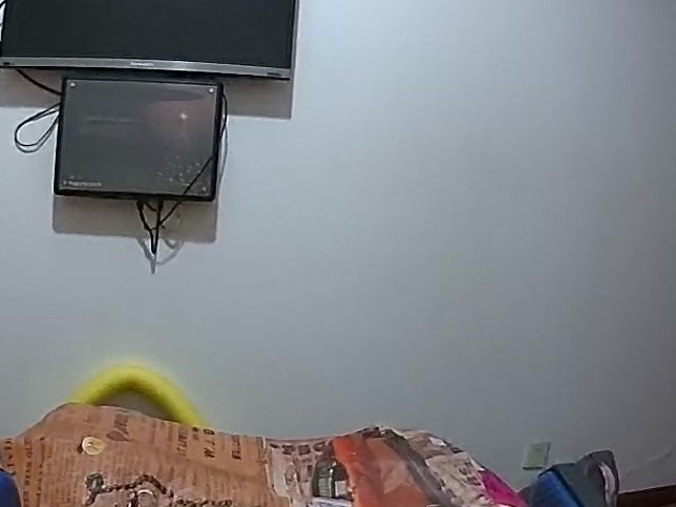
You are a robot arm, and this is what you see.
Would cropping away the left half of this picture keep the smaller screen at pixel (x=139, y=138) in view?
no
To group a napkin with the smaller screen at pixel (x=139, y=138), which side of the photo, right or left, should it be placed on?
left
